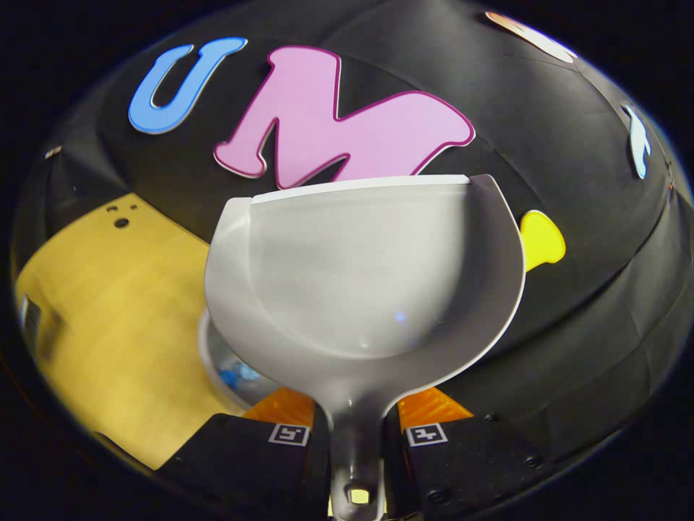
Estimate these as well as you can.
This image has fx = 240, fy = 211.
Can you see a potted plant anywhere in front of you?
No, there isn't one.

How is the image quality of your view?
It is a fisheye view with dark corners, reasonably lit but slightly soft in places.

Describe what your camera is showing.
A grey dustpan is held between gripper jaws above a black surface with colourful letter shapes, a yellowish board and a partly hidden container with something blue in it.

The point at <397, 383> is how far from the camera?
Roughly 9.8 cm.

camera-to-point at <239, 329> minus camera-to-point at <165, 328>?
Roughly -20.0 cm.

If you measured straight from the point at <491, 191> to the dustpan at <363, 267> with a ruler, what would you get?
Roughly 11.2 cm.

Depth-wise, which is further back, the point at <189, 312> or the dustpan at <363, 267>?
The point at <189, 312>.

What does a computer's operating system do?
It manages the hardware and runs programs.

